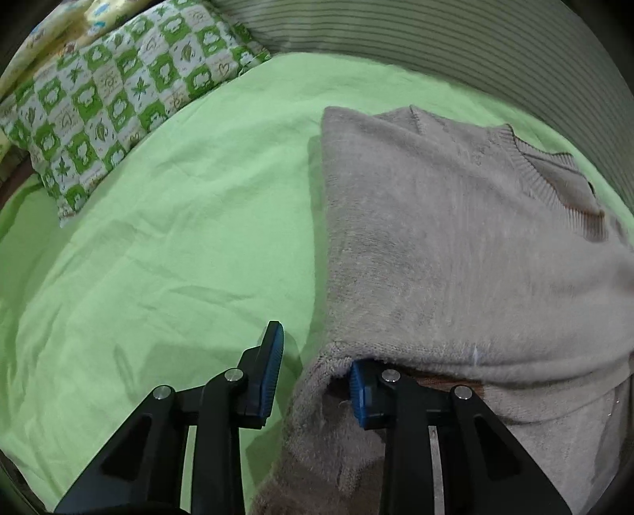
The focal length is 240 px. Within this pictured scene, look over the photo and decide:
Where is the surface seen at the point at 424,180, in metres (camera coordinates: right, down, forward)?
(0.074, -0.056, 0.143)

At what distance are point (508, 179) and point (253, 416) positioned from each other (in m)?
0.242

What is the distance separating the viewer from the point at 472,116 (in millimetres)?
180

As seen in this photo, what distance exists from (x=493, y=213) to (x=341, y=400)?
15.6 cm

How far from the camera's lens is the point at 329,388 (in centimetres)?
9.8

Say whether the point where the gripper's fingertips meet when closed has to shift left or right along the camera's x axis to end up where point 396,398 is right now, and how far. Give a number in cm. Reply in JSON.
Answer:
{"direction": "right", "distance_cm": 2.7}

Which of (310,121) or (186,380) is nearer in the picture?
(186,380)

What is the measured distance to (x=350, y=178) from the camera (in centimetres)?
13.9

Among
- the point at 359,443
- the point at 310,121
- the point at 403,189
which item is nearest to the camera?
the point at 359,443

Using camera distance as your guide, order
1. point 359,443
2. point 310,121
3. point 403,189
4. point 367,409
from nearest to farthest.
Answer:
point 367,409, point 359,443, point 403,189, point 310,121

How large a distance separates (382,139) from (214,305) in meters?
0.157

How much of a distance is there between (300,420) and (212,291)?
0.087 meters

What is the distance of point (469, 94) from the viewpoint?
18.5 centimetres

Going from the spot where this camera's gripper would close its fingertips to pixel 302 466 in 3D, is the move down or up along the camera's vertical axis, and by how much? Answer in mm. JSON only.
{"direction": "down", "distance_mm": 61}

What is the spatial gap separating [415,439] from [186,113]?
31.4 cm

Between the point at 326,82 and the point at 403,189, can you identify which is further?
the point at 326,82

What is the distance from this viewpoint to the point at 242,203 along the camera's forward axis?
15.8cm

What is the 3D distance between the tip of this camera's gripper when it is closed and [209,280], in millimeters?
68

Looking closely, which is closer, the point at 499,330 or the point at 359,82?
the point at 499,330

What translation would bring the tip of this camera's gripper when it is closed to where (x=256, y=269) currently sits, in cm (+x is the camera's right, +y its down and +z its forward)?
(-3.2, -3.3, 0.9)

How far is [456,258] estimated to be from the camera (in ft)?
0.399

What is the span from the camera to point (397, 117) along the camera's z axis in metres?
0.188

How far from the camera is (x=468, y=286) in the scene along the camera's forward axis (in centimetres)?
11.5

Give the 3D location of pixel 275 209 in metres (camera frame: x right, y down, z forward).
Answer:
(-0.024, -0.036, 0.154)

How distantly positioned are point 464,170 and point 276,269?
154mm

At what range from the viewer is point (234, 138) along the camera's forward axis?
18.4 cm

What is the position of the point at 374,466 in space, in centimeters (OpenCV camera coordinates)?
(3.0, 9.9, 8.9)
